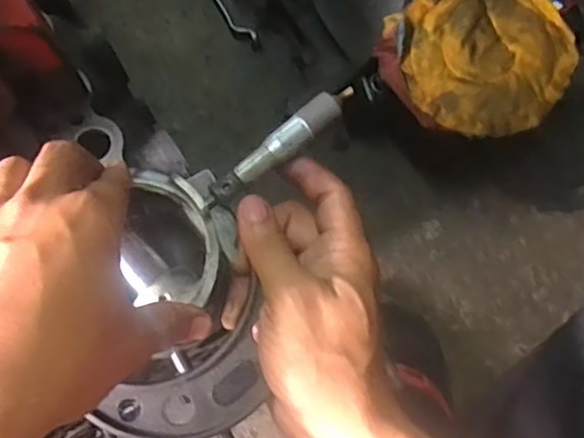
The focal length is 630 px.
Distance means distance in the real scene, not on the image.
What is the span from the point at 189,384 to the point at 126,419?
3.6 cm

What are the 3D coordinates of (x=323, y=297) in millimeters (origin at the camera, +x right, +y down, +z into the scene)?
(14, 36, 294)

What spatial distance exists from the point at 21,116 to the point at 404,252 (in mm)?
458

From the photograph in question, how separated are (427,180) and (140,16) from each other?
0.416m

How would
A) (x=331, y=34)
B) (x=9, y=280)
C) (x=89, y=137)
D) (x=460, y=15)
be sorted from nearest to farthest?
(x=9, y=280) < (x=89, y=137) < (x=460, y=15) < (x=331, y=34)

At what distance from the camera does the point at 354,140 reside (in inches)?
30.00

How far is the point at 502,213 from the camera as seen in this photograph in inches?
29.42

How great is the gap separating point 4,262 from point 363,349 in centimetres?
16.1

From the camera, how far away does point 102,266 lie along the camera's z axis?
0.238 m

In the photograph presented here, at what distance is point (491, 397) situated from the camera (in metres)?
0.506

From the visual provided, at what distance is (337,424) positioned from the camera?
0.289 meters

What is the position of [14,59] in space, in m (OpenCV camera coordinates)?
(-0.160, -0.092, 0.345)

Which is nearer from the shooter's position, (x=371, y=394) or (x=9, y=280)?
(x=9, y=280)

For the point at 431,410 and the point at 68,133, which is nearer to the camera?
the point at 68,133

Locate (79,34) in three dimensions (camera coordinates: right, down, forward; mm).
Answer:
(-160, -139, 455)

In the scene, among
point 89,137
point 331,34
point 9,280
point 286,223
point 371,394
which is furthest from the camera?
point 331,34

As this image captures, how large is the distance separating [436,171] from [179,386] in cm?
51.8

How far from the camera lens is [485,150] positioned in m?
0.759

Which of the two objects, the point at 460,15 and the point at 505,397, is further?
the point at 460,15

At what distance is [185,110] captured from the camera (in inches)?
30.29

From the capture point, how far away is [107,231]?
245mm

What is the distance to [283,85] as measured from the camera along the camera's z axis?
0.751 metres

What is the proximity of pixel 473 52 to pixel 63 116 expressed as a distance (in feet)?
1.238
